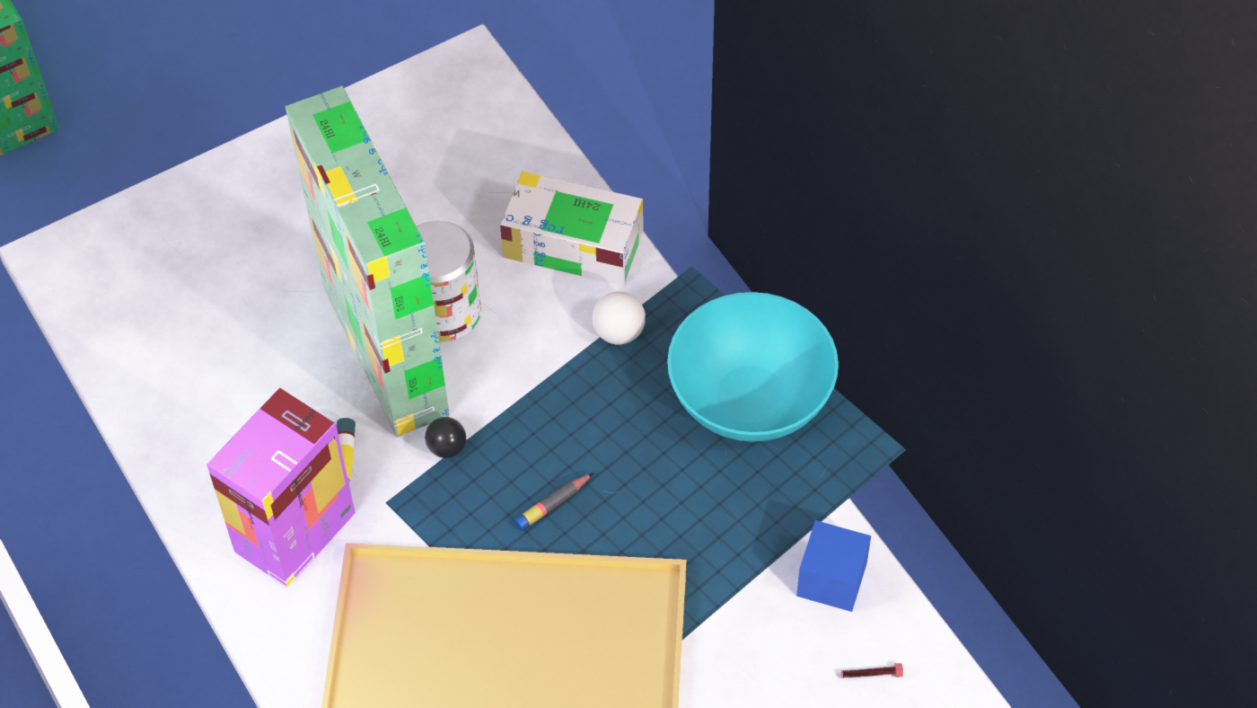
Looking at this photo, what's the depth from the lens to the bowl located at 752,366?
2.29m
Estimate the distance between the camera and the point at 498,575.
2.16m
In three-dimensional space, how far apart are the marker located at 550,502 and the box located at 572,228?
0.29m
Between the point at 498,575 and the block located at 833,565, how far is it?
0.31m
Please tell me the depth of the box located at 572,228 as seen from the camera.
2.32m
